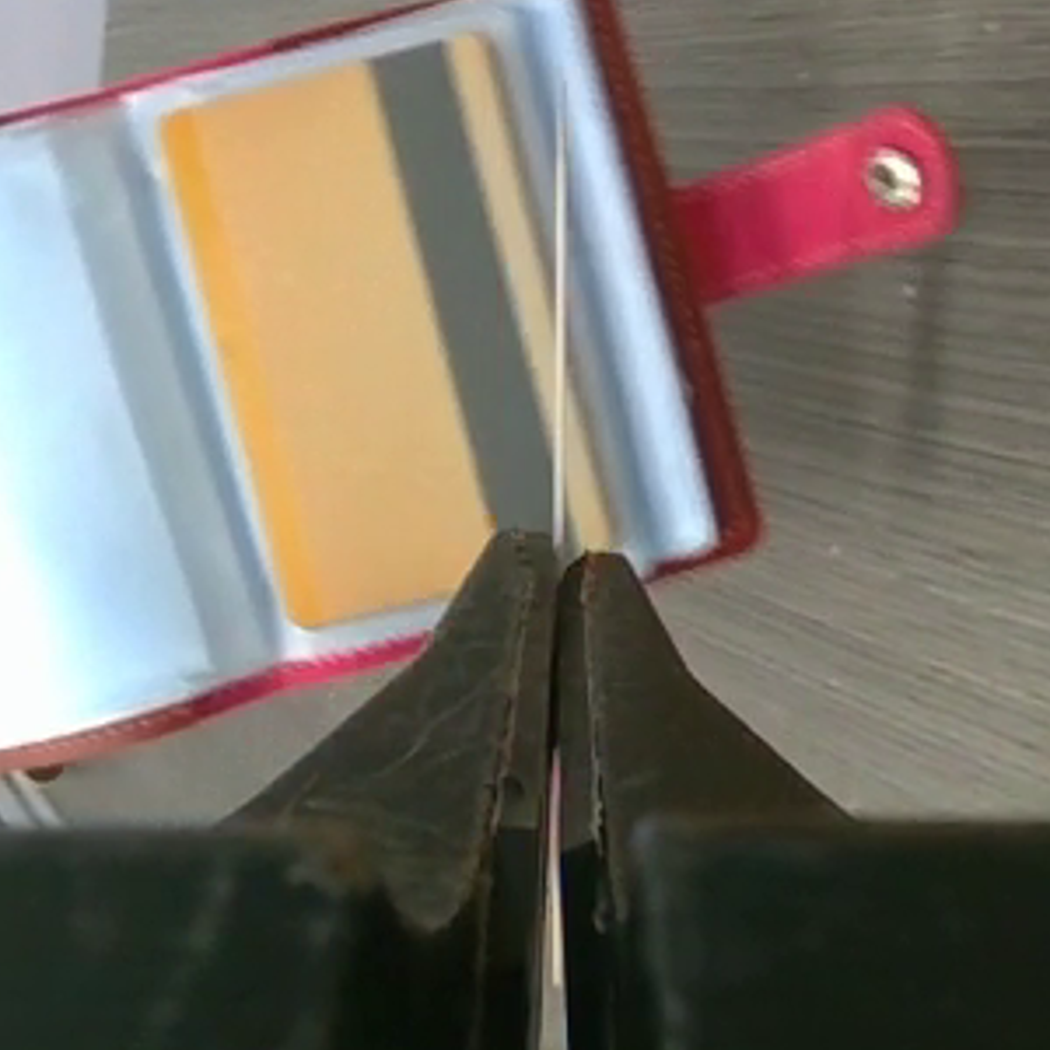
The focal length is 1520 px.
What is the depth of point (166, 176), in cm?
23.9
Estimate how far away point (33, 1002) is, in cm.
3.2
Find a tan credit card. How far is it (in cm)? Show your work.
Location: (348, 173)
Opposite edges: (222, 376), (547, 289)
Apparent size = sqrt((547 - 222)^2 + (376 - 289)^2) = 336 px
Real size: about 5.3 cm
Distance = focal length * real size / apparent size = 1520 * 5.3 / 336 = 24.0 cm
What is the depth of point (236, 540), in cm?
24.1
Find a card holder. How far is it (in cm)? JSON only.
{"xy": [162, 316], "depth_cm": 23.9}
